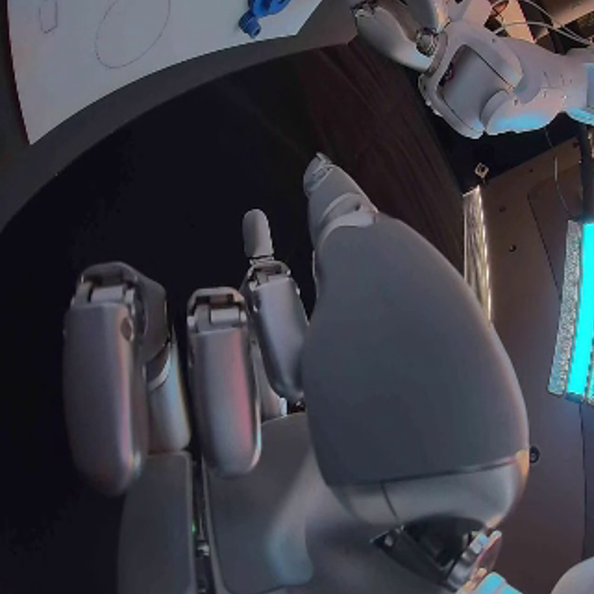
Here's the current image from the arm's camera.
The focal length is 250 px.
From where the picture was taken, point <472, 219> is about 2022 millimeters away.
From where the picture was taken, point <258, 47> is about 301 millimeters away.
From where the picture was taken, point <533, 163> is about 1628 millimeters away.
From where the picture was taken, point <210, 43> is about 211 millimeters away.
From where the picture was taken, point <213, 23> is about 185 millimeters away.
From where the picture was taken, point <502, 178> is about 1958 millimeters away.
